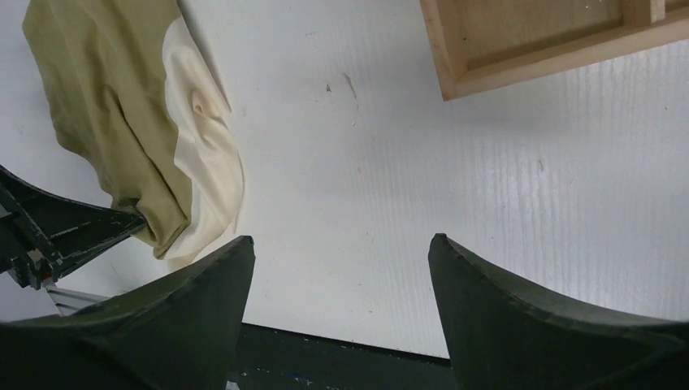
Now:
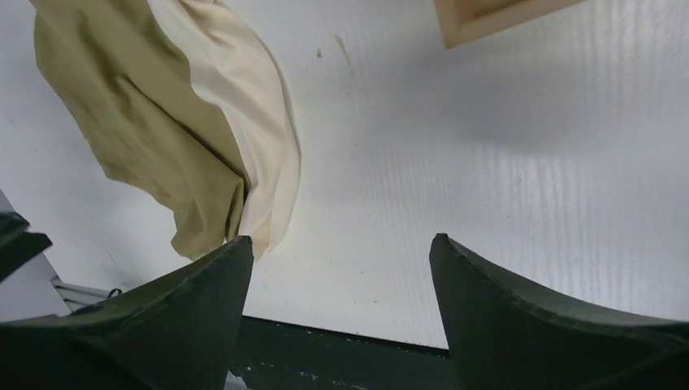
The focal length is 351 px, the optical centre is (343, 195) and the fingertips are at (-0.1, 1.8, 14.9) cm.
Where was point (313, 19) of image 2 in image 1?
[323, 59]
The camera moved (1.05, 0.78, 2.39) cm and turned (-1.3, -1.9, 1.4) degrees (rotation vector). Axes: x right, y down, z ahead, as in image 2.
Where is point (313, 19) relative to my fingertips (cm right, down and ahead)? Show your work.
Same point in image 1: (323, 59)
Lens distortion: small
With the camera's turn undone = (323, 59) rotated by (1.3, 1.9, -1.4) degrees = (331, 50)
Disparity in y = 50 − 19 = 31 px
Pixels from centre = 50 − 195 = -145 px
Depth = (focal length × move down − pixels from centre × move ahead) / disparity = (351 × 0.78 − (-145) × 2.39) / 31 = (273.78 − (-346.55)) / 31 = 620.33 / 31 = 20.0 cm
Right of the camera = (x − centre x) × depth / focal length = (313 − 343) × 20.0 / 351 = -1.7 cm
Down from the camera = (y − centre y) × depth / focal length = (19 − 195) × 20.0 / 351 = -10.0 cm
From the fingertips = (right, down, depth) − fingertips = (-1.7, -10.0, 20.0) − (-0.1, 1.8, 14.9) = (-1.6, -11.8, 5.1) cm
Between the fingers? no
